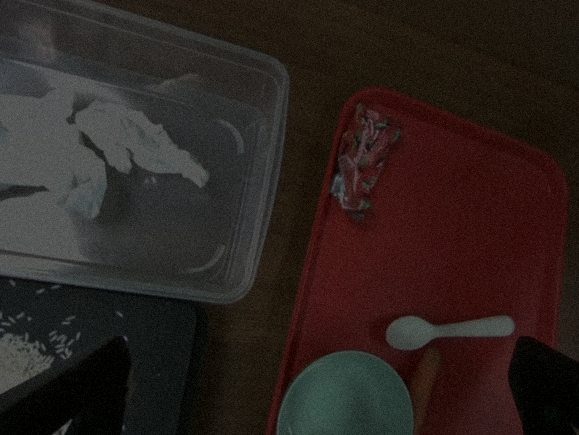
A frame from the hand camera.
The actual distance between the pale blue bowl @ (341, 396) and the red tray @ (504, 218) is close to 27.4 centimetres.
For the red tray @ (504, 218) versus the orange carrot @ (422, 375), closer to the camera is the orange carrot.
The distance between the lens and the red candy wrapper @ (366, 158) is 39.7 centimetres.
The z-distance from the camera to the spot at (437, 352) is 37.8 centimetres.
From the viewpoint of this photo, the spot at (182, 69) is 33.7 centimetres away.
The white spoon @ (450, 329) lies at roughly 38.6 centimetres from the camera.
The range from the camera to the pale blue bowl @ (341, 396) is 35.2 centimetres.
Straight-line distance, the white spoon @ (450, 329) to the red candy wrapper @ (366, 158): 19.4 centimetres.
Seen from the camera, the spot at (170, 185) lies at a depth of 36.3 centimetres.
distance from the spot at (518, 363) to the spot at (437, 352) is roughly 32.1 centimetres
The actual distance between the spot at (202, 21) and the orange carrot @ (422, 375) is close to 41.1 centimetres.
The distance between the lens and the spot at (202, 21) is 39.9 centimetres.
